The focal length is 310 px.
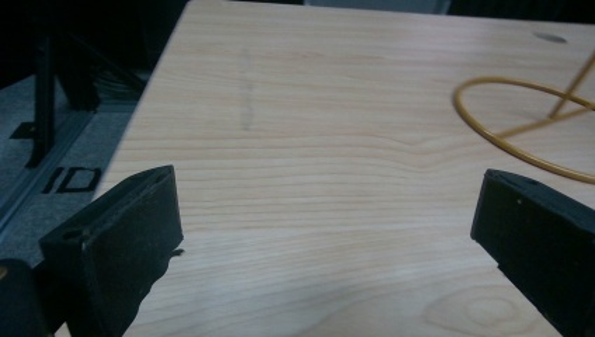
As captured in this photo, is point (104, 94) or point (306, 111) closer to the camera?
point (306, 111)

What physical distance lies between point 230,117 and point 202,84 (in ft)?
0.184

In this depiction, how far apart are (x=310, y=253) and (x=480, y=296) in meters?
0.080

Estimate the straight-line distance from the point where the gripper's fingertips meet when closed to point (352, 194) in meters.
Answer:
0.072

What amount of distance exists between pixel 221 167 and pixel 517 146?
22.4 centimetres

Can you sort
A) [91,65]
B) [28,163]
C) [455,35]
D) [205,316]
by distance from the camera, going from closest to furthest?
[205,316]
[455,35]
[28,163]
[91,65]

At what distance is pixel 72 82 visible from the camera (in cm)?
110.4

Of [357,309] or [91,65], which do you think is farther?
[91,65]

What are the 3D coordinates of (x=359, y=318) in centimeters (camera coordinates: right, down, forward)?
(2.6, 6.2, 12.7)

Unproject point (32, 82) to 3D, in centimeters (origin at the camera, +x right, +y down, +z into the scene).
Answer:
(-110.8, -36.4, 126.6)

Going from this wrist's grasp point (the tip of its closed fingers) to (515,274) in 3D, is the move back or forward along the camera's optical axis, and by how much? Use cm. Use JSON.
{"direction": "back", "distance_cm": 3.5}

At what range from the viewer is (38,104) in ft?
3.256

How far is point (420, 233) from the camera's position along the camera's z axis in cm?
16.4

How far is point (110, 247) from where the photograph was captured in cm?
6.1

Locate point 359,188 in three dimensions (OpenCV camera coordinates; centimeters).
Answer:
(3.8, 1.2, 18.5)

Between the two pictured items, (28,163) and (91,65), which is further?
(91,65)

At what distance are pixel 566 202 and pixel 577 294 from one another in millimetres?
21

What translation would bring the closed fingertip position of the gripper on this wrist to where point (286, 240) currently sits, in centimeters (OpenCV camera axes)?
(-1.5, 2.8, 3.9)

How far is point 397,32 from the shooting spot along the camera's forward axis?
0.419 meters

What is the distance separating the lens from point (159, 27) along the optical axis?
1244 millimetres

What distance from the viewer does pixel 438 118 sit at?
25.6 cm

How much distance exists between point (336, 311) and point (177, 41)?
1.046ft

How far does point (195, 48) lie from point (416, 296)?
1.002 feet

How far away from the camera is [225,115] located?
0.231 meters

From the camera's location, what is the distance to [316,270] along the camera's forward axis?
0.465 feet

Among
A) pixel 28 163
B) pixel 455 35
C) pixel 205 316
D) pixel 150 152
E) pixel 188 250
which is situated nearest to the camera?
pixel 205 316

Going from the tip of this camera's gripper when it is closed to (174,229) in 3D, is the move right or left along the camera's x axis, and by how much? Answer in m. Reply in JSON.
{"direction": "left", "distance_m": 0.044}
